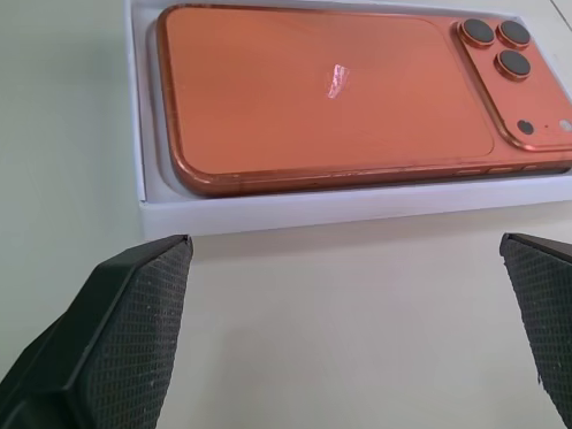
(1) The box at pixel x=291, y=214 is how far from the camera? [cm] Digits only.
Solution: 15.6
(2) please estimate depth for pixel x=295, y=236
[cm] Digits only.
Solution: 16.6
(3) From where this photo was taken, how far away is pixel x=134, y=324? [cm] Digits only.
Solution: 7.0
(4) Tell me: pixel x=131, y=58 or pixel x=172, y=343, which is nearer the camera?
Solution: pixel x=172, y=343
